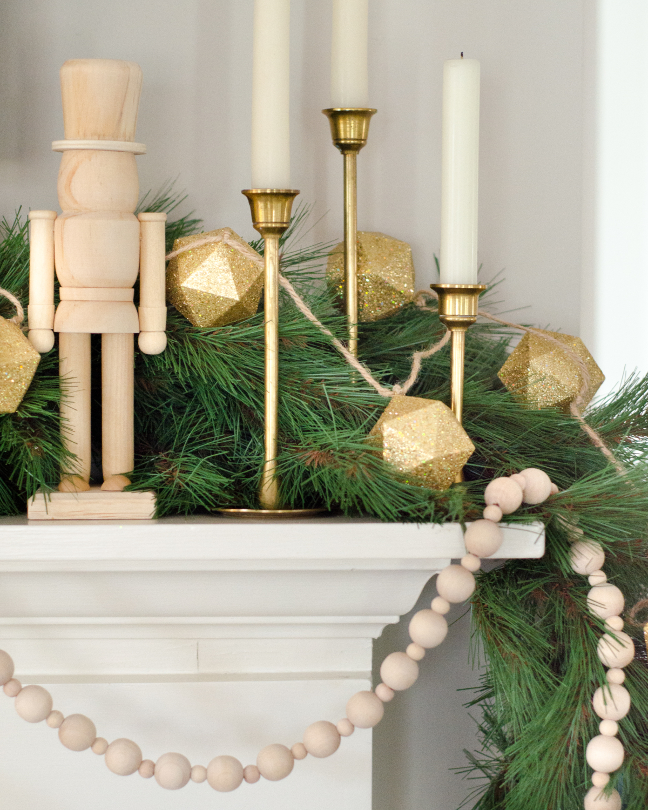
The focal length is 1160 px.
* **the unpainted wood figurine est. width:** 7.4 cm
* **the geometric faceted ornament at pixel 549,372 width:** 6.6 cm
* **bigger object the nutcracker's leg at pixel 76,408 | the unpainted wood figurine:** the unpainted wood figurine
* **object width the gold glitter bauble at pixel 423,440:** 5.5 cm
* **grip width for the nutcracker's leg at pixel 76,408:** 1.6 cm
